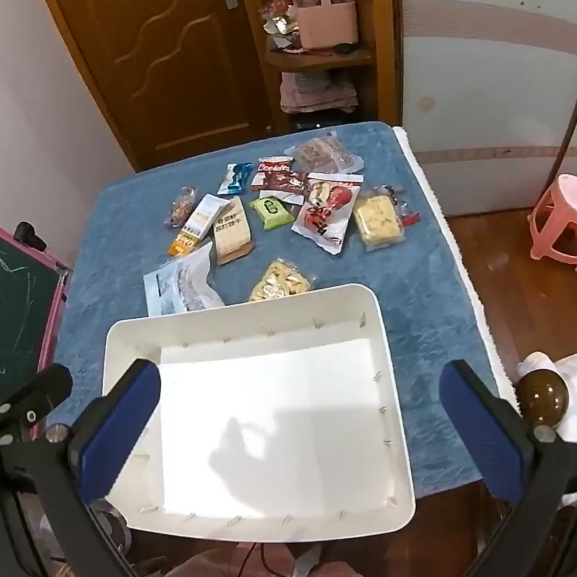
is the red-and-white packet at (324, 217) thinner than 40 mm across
No
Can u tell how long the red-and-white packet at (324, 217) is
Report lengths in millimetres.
Approximately 108 mm
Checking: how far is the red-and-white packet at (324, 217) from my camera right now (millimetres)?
Approximately 467 mm
